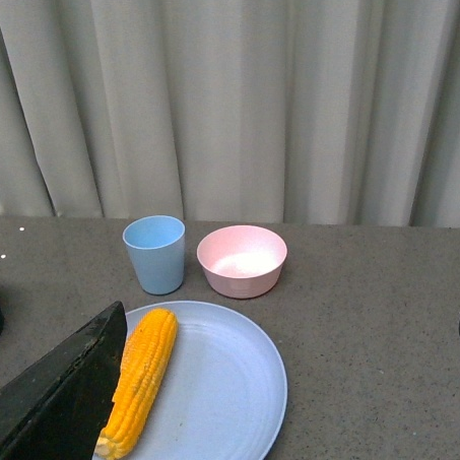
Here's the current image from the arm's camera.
- From the viewpoint of someone looking back toward the camera, is the corn seen at (148, 345) on their left or right?
A) left B) right
- B
- Is it true that the corn seen at (148, 345) is anywhere but the left half of the image?
A) yes B) no
- B
